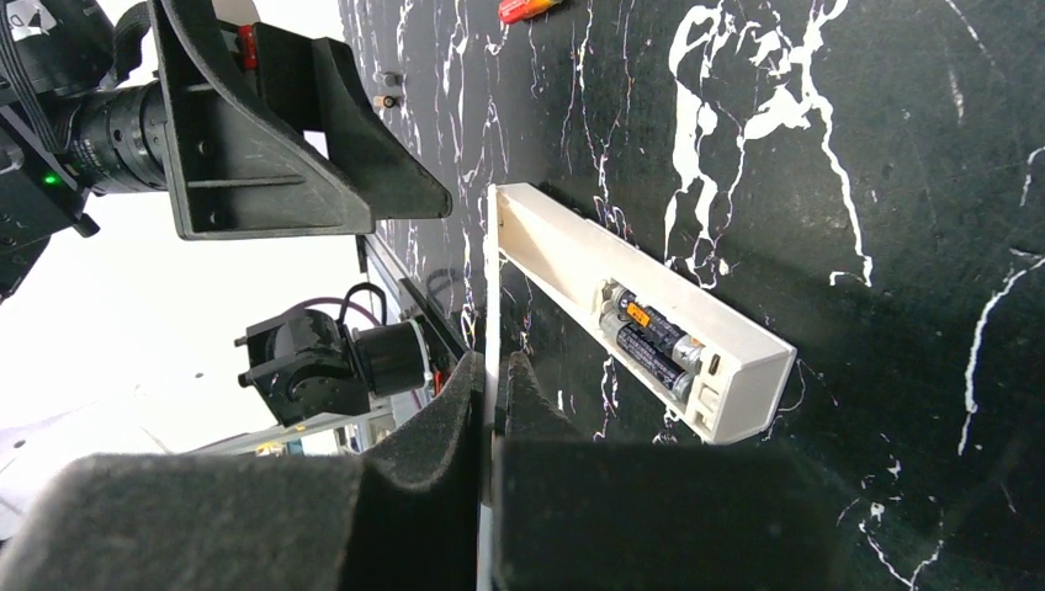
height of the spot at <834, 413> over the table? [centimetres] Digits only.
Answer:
0.0
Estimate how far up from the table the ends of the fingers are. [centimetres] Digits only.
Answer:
7.0
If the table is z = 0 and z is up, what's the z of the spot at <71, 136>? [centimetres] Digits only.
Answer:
20.3
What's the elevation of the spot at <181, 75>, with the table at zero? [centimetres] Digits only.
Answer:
14.0
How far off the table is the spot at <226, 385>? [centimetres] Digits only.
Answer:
16.9
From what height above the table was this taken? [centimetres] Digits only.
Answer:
12.1
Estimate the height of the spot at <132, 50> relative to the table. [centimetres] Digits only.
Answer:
16.4
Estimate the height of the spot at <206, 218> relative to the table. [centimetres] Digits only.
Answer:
14.2
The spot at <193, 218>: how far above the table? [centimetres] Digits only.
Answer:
14.6
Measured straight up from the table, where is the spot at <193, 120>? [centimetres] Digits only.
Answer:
13.9
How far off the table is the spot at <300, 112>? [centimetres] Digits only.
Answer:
9.3
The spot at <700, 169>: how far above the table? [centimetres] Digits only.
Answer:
0.0
